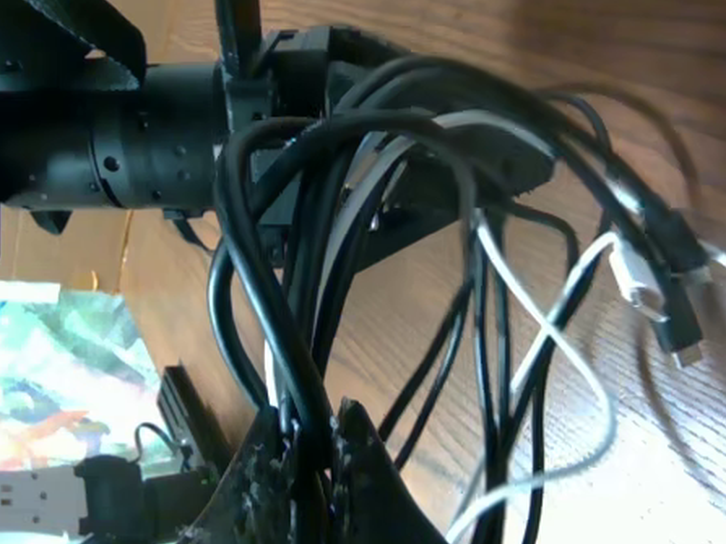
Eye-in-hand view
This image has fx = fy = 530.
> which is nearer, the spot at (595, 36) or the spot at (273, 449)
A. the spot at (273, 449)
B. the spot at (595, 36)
A. the spot at (273, 449)
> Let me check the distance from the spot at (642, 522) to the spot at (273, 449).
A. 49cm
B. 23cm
B. 23cm
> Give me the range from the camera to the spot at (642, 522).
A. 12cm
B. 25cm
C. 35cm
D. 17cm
B. 25cm
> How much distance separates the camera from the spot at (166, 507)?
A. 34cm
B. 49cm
B. 49cm
